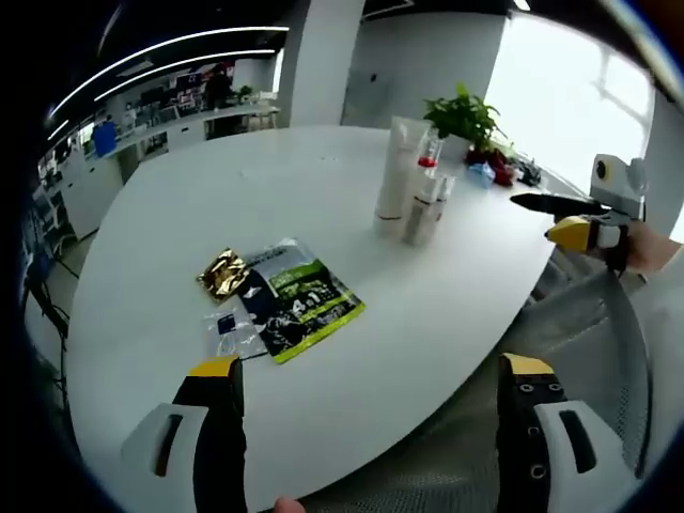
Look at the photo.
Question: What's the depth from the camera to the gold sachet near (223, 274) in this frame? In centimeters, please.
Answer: 24.4 cm

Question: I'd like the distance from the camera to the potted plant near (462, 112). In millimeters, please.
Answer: 761 mm

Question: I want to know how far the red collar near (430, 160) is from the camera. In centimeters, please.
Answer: 31.3 cm

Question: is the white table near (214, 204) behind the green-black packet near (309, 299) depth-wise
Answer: yep

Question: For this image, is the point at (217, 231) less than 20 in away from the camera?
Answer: yep

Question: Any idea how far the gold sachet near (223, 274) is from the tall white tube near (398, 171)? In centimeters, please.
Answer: 26.5 cm

